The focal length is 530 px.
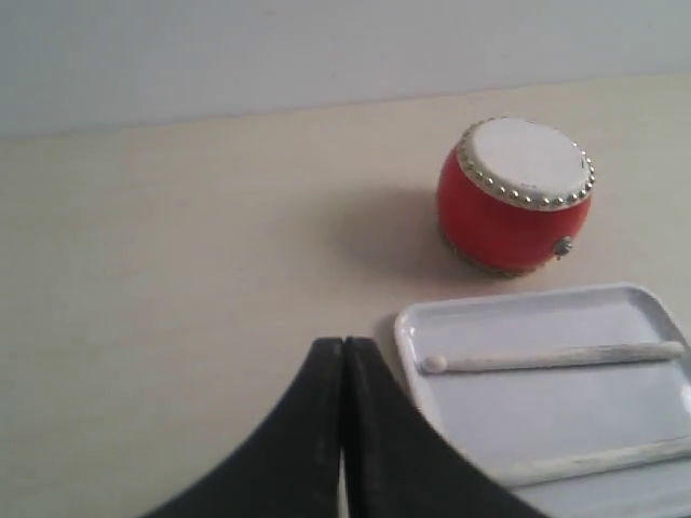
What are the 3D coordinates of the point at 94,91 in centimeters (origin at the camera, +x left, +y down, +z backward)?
(26.8, -15.5, -57.9)

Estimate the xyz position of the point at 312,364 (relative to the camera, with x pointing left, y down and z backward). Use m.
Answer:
(0.006, 0.025, -0.101)

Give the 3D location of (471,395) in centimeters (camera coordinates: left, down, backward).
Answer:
(-10.3, 12.9, -43.0)

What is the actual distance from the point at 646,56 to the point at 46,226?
81.2 cm

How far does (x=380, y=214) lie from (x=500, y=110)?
10.52 inches

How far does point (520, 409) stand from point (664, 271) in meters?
0.235

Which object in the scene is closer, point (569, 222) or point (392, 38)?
point (569, 222)

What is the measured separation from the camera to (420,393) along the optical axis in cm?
42.2

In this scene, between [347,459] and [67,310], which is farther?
[67,310]

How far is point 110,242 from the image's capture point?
20.04 inches

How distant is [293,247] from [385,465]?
0.456 m

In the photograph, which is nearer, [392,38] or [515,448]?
[515,448]

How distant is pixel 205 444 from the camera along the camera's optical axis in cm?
39.1

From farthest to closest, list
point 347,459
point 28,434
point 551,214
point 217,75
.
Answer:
point 217,75 > point 551,214 > point 28,434 > point 347,459

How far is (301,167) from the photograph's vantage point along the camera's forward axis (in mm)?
601

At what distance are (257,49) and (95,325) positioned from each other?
1.111 feet

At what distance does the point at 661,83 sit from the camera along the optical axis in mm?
792

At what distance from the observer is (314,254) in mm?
519

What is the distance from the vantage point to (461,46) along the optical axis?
0.673m

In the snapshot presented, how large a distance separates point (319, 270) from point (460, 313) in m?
0.136

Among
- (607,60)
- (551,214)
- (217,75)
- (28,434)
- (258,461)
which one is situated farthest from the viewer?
(607,60)

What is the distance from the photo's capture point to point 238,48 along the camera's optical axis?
58.9cm

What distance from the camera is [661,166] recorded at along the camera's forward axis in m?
0.655
